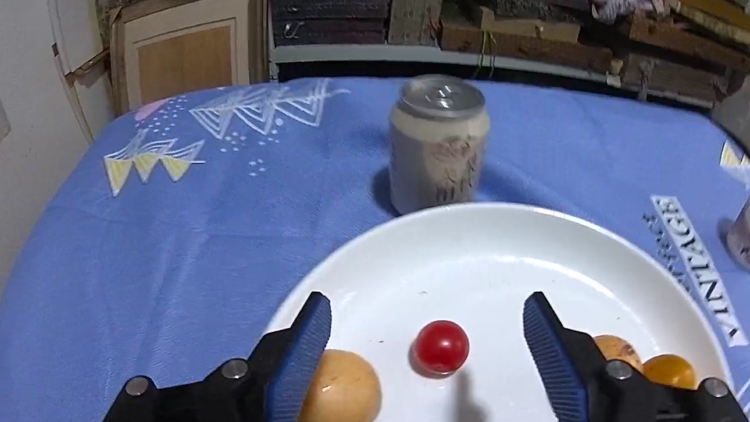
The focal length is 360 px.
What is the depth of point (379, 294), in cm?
19.3
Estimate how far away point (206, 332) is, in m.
0.18
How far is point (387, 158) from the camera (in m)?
0.30
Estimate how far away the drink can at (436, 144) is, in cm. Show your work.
Real size ≈ 6.0 cm
Edge pixels: (390, 144), (486, 145)
Apparent size = √((486 − 390)² + (145 − 144)²) = 96 px
Distance from the camera = focal length × real size ÷ apparent size = 360 × 6.0 ÷ 96 = 22.5 cm
